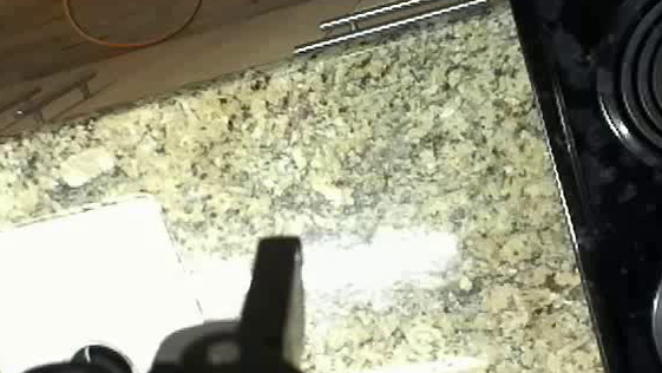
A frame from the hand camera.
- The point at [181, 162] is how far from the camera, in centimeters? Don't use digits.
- eighty-five centimetres
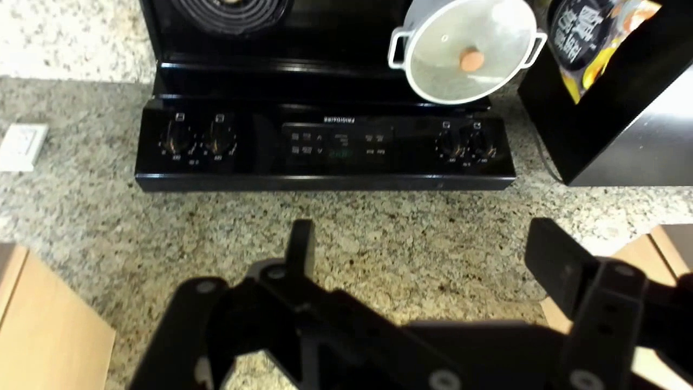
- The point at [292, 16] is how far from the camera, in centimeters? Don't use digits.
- eighty-two centimetres
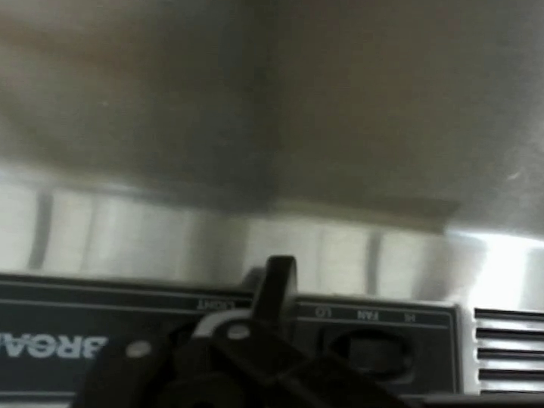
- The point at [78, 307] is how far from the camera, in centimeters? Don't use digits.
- fifteen centimetres
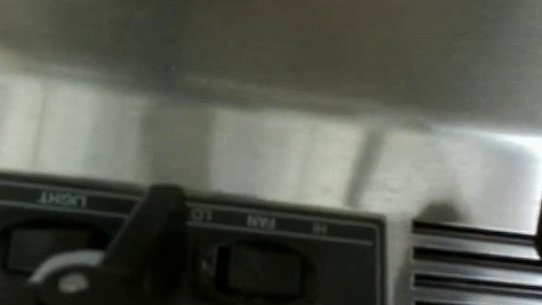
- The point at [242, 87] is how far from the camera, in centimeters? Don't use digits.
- seventeen centimetres
